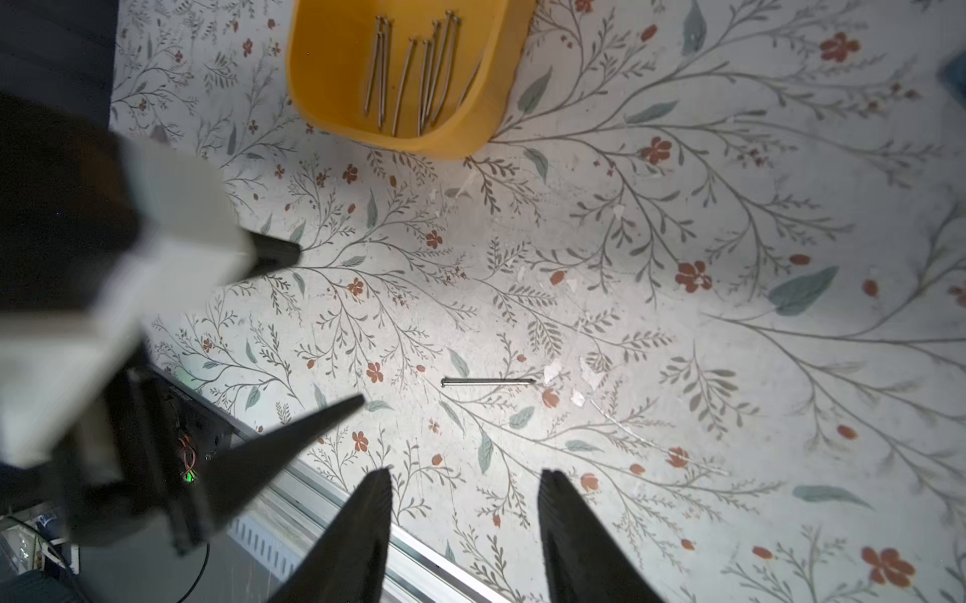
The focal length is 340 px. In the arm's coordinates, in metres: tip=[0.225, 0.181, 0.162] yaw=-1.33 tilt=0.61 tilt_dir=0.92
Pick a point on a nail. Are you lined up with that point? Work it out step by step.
Nail: at (410, 38)
Where the gripper would land if lowered vertically: (560, 372)
Offset right in the picture ≈ -0.118 m
Offset up in the picture ≈ 0.242 m
Picture right, in the arm's axes = (cos(yaw), sin(yaw)) = (cos(-1.33), sin(-1.33)) = (0.238, -0.971)
Picture up, in the arm's axes = (-sin(yaw), cos(yaw)) = (0.971, 0.238)
Move = offset right × picture right + offset up × picture up = -0.118 × (0.238, -0.971) + 0.242 × (0.971, 0.238) = (0.207, 0.172) m
New position = tip + move = (0.225, 0.181) + (0.207, 0.172) = (0.432, 0.353) m
Distance to move = √(0.207² + 0.172²) = 0.269 m
Lined up (within 0.02 m)? 0.269 ≥ 0.02, so no
